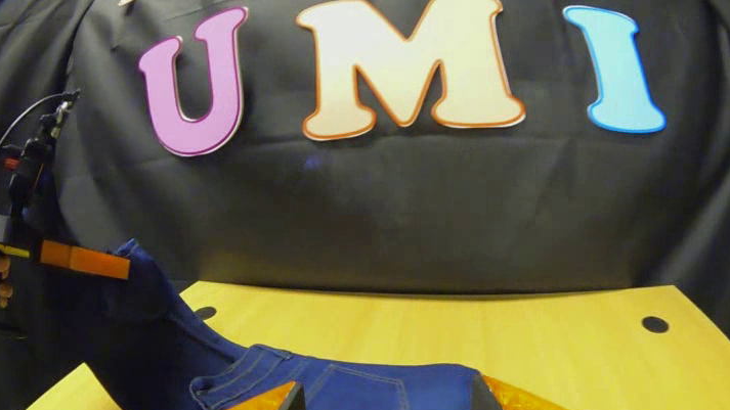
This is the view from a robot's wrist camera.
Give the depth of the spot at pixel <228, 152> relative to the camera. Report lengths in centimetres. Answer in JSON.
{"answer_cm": 54}
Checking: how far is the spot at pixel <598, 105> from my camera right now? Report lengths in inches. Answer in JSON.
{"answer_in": 17}
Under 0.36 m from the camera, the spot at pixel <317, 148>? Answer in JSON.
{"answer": false}
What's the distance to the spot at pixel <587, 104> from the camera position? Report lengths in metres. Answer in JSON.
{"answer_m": 0.43}
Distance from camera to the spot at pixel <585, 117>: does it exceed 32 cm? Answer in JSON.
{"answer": true}
